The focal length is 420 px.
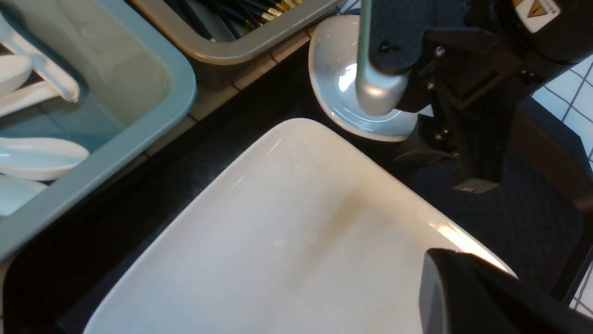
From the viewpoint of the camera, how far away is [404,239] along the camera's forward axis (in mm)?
321

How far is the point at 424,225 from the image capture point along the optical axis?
1.070ft

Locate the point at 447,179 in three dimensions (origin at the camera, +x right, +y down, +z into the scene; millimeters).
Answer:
(127, 6, 355)

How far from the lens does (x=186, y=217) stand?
11.00 inches

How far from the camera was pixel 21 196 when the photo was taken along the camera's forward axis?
26.3 centimetres

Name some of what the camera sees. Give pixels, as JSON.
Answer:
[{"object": "blue bin", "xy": [153, 106]}]

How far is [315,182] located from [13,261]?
20.3 centimetres

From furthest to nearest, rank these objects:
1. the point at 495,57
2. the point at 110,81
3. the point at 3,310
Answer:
the point at 110,81, the point at 3,310, the point at 495,57

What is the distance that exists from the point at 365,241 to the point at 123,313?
17.0 centimetres

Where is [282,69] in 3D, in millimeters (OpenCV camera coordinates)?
(-13, -88, 359)

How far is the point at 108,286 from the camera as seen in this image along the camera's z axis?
0.264 m

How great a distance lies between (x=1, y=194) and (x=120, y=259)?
82 mm

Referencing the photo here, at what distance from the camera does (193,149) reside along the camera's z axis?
0.313 meters

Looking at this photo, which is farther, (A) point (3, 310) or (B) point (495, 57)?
(A) point (3, 310)

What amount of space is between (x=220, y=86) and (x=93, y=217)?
13.3cm

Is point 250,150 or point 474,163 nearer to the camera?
point 474,163

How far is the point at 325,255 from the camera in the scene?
302mm

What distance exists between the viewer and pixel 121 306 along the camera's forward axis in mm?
253
